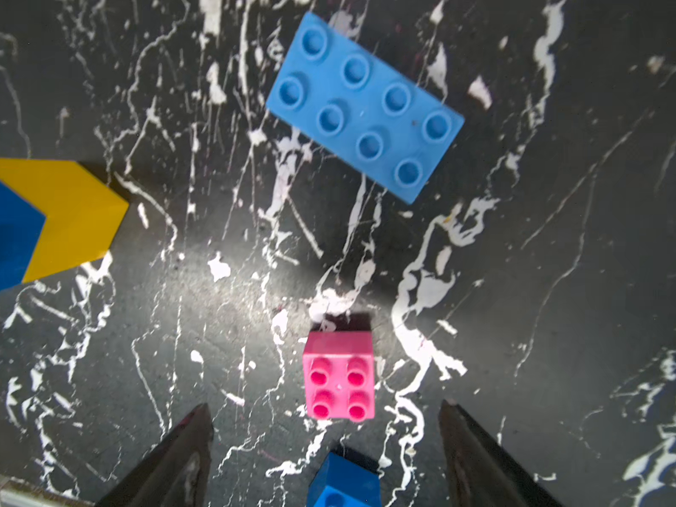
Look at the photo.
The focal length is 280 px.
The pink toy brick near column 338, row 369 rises 24 millimeters from the tabletop.
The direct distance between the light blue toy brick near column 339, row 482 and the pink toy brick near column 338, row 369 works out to 68 millimeters.
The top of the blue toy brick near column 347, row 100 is 24 millimeters above the tabletop.
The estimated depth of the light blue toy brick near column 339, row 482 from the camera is 149 millimeters.
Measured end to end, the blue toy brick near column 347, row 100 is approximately 63 millimeters.
